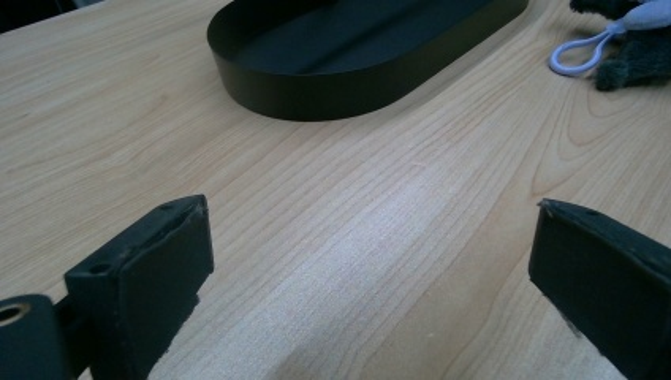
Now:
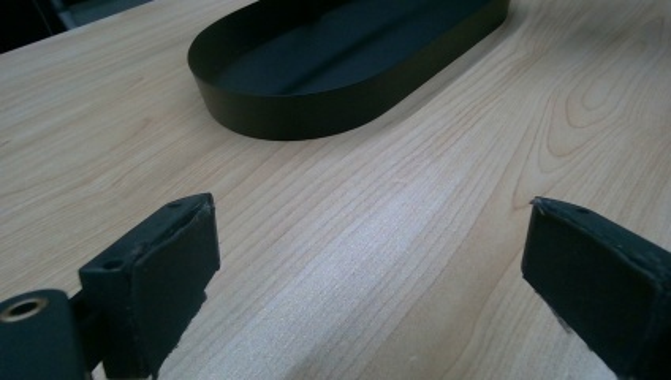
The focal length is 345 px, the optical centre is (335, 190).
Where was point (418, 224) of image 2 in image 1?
[436, 206]
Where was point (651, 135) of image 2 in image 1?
out of view
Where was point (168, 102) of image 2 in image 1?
[185, 79]
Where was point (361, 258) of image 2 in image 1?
[379, 238]
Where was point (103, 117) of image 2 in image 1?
[121, 93]
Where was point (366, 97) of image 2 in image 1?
[386, 79]
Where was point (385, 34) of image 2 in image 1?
[404, 18]
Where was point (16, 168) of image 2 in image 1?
[36, 140]
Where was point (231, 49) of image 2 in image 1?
[249, 29]
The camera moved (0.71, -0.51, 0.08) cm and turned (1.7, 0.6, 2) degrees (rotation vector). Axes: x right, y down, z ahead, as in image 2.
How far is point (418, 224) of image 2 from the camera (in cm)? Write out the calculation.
Match in image 1: (436, 206)
Lens distortion: small
Without the rotation = (436, 206) rotated by (-1.7, -0.6, -2) degrees = (433, 213)
Shift in x = 433 − 418 = 15 px
Pixels from centre = 433 − 335 = 98 px
Depth = (focal length × move right − pixels from centre × move ahead) / shift = (345 × 0.71 − 98 × 0.08) / 15 = (244.95 − 7.84) / 15 = 237.11 / 15 = 15.8 cm
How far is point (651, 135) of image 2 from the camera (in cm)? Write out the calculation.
Match in image 1: out of view, so can't triangulate
Estimated depth ≈ 18.2 cm
